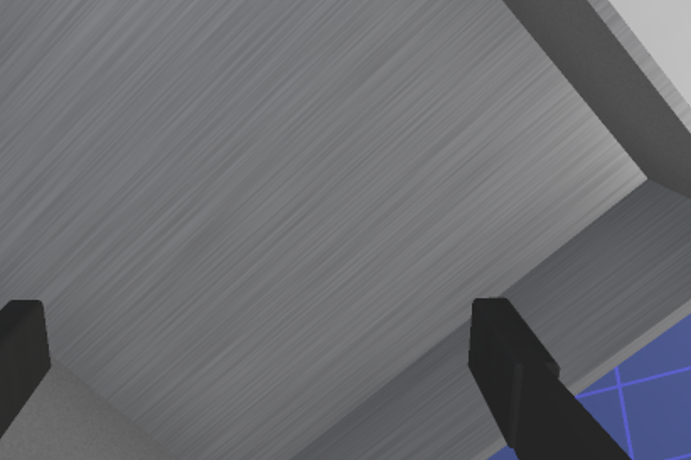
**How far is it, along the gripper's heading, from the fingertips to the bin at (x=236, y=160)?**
approximately 13.4 cm

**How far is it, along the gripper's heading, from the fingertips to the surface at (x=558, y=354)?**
approximately 8.4 cm

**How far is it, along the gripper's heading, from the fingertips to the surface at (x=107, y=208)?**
approximately 13.3 cm

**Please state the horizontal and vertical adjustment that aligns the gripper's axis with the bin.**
left by 1.7 cm and up by 1.0 cm

